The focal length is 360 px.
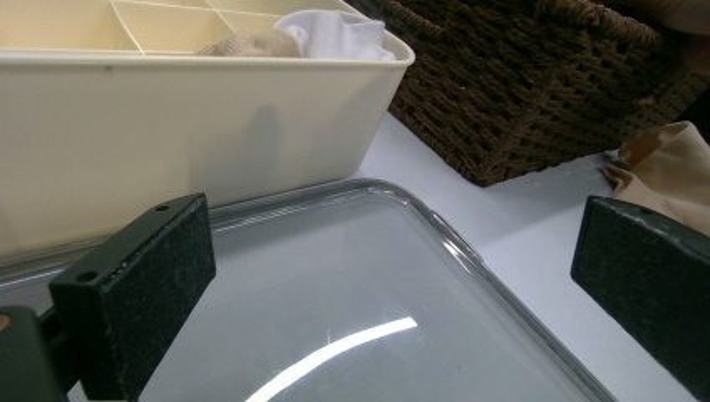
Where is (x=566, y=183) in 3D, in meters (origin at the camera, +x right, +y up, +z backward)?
(0.179, 0.015, -0.305)

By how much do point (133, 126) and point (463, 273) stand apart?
159 millimetres

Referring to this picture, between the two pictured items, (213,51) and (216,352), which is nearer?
(216,352)

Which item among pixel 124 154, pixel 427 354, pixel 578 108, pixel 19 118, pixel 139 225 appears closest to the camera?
pixel 139 225

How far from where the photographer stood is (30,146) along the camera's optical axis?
0.107 metres

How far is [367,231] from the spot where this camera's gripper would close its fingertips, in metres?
0.081

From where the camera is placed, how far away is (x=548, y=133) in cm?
27.1

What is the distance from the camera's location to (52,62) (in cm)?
9.6

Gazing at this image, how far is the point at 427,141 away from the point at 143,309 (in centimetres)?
24.5

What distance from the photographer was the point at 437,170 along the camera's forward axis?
261 mm

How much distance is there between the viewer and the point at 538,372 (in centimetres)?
15.7

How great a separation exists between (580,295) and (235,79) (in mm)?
211

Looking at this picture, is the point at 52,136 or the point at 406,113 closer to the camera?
the point at 52,136

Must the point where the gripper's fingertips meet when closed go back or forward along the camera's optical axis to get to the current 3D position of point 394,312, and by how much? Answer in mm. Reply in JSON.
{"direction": "forward", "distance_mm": 48}

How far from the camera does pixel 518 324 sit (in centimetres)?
17.4

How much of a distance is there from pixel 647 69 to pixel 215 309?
32.8cm

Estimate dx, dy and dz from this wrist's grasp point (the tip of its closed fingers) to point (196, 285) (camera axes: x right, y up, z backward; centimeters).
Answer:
(-4.5, -1.7, 3.0)

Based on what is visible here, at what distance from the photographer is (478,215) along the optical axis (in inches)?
9.19

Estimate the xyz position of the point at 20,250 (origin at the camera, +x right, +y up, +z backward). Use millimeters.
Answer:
(-119, -17, -128)

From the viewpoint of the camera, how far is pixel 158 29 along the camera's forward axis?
21.6 centimetres

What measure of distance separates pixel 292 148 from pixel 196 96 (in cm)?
5.4

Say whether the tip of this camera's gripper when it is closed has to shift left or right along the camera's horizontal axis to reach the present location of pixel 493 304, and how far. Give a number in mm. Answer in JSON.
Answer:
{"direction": "right", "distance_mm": 59}

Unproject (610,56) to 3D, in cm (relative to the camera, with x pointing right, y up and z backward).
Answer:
(15.4, 8.7, -21.7)

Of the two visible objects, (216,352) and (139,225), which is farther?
(216,352)

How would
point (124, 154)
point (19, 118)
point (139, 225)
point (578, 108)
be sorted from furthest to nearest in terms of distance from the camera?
point (578, 108) → point (124, 154) → point (19, 118) → point (139, 225)

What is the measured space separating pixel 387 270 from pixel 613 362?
0.392ft

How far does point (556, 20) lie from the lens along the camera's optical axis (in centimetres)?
19.1
